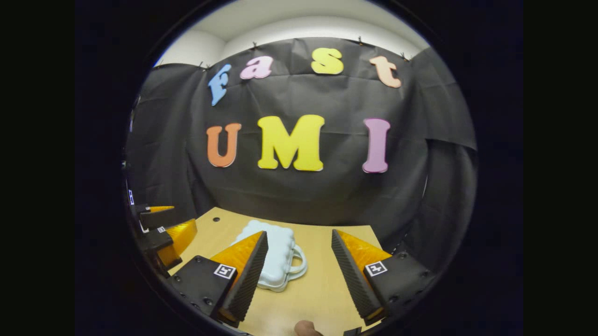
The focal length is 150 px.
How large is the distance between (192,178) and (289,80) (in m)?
1.15

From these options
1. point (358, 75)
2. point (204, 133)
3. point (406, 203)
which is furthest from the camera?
point (204, 133)

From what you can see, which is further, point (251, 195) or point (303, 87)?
point (251, 195)

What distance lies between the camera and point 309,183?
764 mm

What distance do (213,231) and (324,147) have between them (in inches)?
33.19

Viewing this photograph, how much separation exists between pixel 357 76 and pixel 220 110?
3.073ft

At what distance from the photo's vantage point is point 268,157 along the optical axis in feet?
2.60

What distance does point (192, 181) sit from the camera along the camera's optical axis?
1.00 metres

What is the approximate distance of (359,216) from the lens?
772 millimetres

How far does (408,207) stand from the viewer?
711mm

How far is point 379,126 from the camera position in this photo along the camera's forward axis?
0.65 meters

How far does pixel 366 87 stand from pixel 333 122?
12.96 inches

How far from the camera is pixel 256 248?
4.25 inches

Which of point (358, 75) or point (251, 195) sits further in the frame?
point (251, 195)

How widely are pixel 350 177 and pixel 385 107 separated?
48.7 centimetres

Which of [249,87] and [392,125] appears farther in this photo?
[249,87]

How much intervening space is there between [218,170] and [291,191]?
1.837ft

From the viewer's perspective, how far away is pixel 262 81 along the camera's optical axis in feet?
2.36

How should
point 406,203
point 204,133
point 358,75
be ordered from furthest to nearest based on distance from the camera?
point 204,133
point 406,203
point 358,75

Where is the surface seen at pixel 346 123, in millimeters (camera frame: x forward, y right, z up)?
(685, 225, 272)

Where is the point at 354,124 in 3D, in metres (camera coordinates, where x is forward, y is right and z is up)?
(0.679, 0.267, 0.264)

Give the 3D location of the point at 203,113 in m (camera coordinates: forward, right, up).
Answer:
(0.862, -0.777, 0.510)

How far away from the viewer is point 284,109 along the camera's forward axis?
2.378ft
